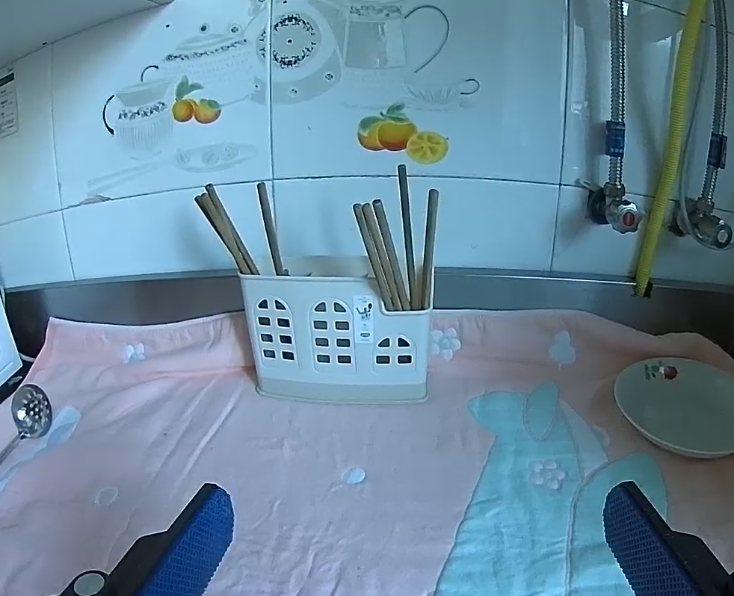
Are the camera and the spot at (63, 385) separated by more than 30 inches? no
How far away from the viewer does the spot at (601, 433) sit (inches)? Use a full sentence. The distance between the camera and the spot at (601, 433) comes out to 16.3 inches.
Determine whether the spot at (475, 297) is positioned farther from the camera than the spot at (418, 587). yes
